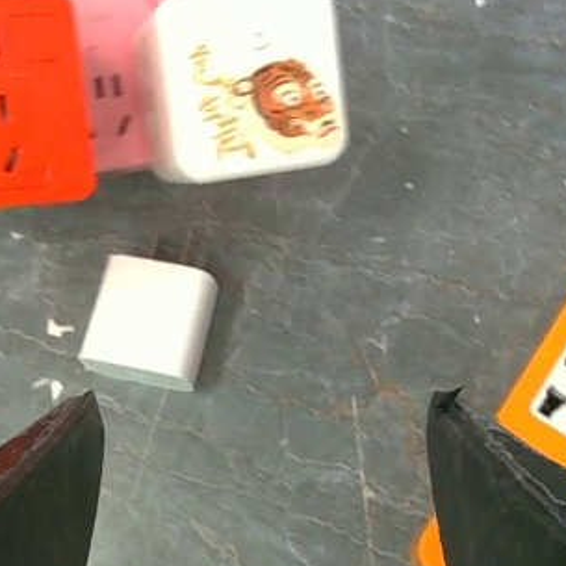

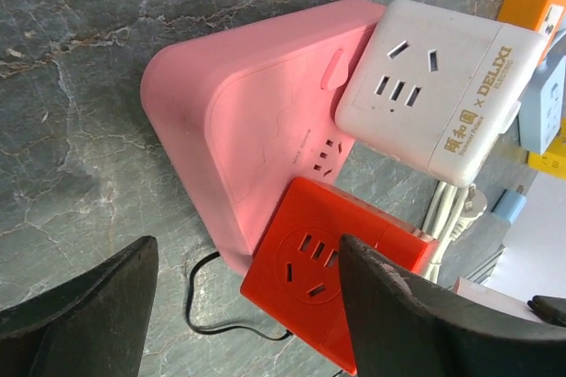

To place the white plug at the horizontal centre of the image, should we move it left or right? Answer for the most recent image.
left
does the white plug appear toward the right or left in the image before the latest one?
left
